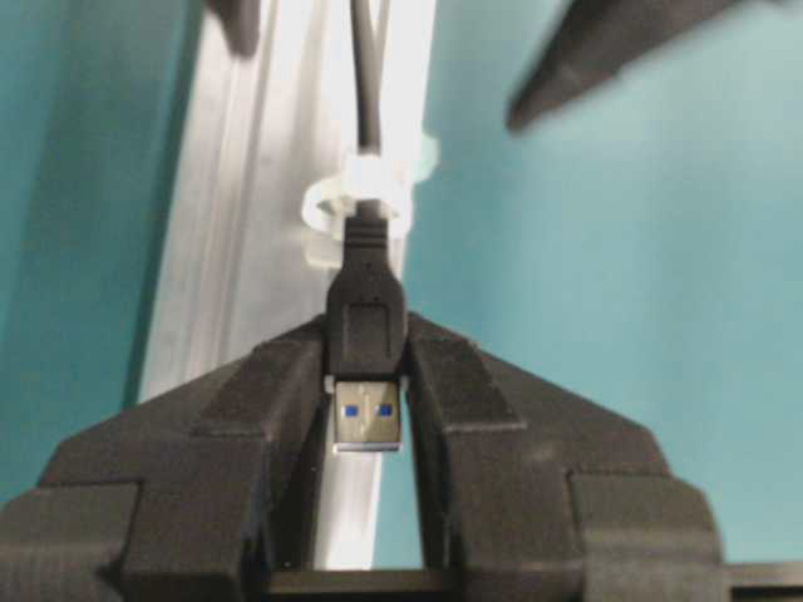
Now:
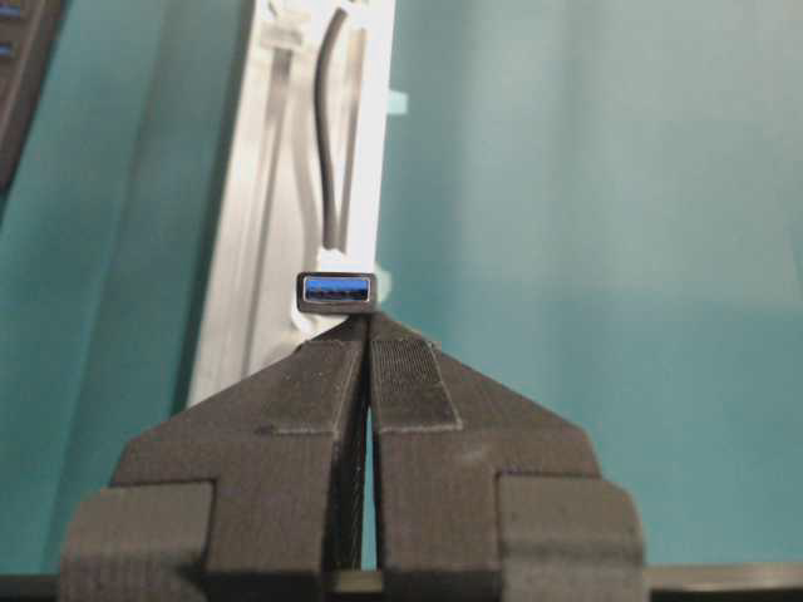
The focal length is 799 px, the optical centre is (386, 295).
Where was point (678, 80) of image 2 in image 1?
out of view
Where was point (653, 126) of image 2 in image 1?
out of view
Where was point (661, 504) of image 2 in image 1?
[761, 457]
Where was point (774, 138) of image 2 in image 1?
out of view
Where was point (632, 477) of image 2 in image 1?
[727, 421]
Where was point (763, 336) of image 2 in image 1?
out of view
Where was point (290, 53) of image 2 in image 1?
out of view
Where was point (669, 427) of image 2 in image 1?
[778, 356]
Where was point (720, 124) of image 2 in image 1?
out of view
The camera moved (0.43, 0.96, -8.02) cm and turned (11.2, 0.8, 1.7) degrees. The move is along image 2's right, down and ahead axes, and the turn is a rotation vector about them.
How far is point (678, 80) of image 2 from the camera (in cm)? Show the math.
Same point in image 1: out of view, so can't triangulate
Estimated depth: about 38.8 cm
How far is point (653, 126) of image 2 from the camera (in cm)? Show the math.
Same point in image 1: out of view, so can't triangulate
Estimated depth: about 37.5 cm
